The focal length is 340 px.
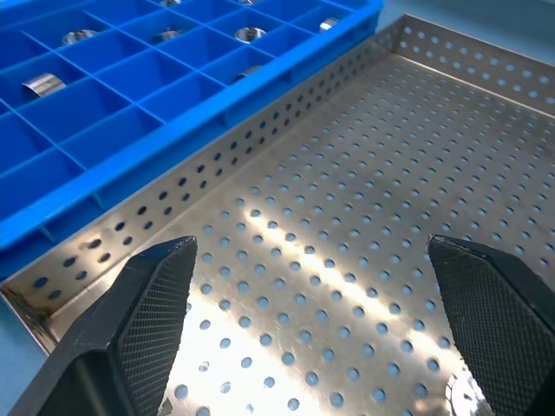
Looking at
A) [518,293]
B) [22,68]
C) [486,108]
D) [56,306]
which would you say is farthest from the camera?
[486,108]

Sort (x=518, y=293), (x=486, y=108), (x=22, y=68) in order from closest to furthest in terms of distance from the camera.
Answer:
1. (x=518, y=293)
2. (x=22, y=68)
3. (x=486, y=108)

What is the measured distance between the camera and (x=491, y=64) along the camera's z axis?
13.39 inches

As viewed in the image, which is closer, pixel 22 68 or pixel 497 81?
pixel 22 68

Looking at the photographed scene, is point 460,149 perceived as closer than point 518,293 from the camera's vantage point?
No

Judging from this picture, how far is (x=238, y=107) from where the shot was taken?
244 mm

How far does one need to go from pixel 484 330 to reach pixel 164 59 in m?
0.305

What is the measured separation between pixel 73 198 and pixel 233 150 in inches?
4.50

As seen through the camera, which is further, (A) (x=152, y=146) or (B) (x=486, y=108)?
(B) (x=486, y=108)

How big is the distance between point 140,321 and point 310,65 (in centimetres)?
28.7

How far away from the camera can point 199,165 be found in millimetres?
231

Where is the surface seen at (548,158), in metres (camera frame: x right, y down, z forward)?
(0.244, -0.044, 0.299)

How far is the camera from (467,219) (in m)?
0.256

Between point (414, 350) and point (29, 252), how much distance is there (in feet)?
0.701

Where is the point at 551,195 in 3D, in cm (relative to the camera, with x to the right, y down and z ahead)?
(22.6, -1.0, 27.3)

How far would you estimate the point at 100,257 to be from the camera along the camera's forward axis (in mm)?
203

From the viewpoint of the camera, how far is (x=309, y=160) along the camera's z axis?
0.939 feet

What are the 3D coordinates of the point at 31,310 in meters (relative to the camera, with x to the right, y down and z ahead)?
(-0.129, 0.055, 0.183)

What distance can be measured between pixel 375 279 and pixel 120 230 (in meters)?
0.163

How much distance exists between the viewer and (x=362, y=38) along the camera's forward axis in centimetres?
34.7

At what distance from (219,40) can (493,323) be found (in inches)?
12.87

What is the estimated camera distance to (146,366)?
6.7 cm

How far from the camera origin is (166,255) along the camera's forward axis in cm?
8.0
